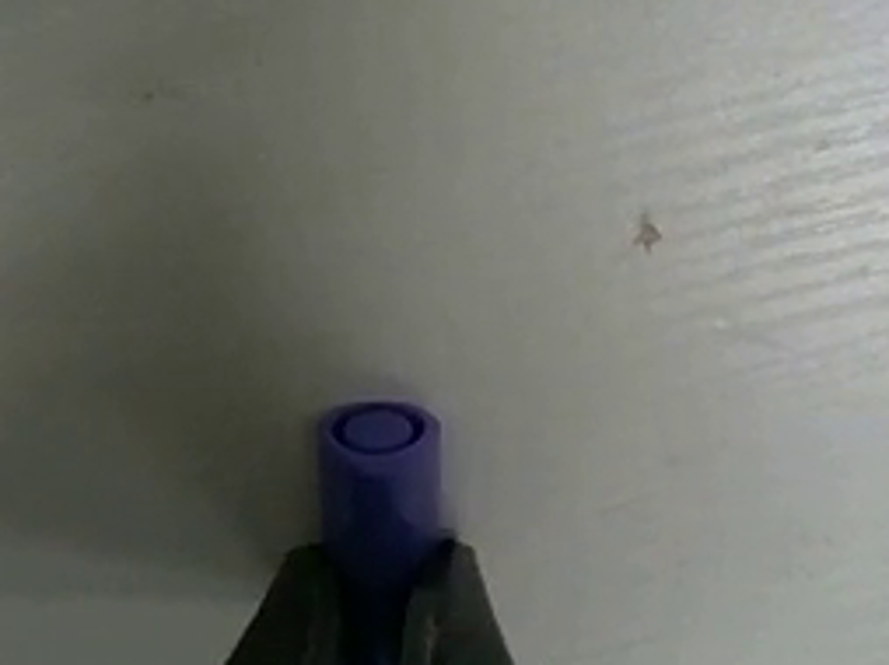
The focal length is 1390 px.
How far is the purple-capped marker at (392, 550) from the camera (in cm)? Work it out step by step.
Actual span ≈ 1.1 cm
Edges: (331, 556), (439, 547)
Apparent span = √((439 − 331)² + (556 − 547)²) = 108 px
Depth = focal length × actual span ÷ apparent span = 1390 × 1.1 ÷ 108 = 14.2 cm
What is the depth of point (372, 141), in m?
0.123
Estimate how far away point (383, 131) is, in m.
0.123
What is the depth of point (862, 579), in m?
0.153
